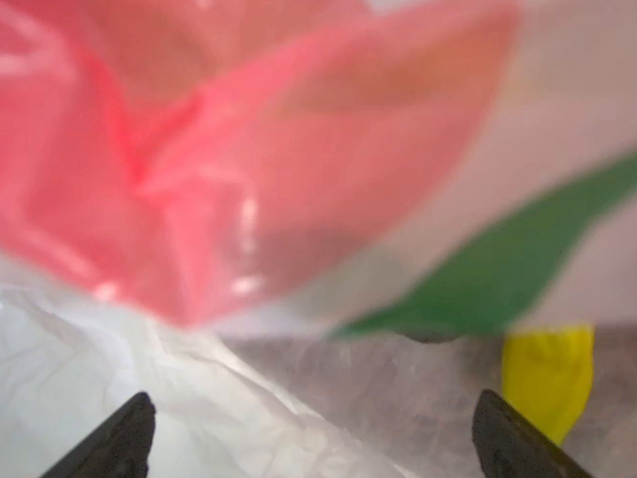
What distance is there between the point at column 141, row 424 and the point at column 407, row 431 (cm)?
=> 10.8 cm
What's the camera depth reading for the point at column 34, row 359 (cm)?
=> 17.8 cm
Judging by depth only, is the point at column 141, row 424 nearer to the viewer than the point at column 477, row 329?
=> yes
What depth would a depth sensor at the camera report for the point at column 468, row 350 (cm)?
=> 14.1 cm
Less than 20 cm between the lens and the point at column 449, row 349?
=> yes
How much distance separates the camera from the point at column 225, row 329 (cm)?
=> 15.9 cm
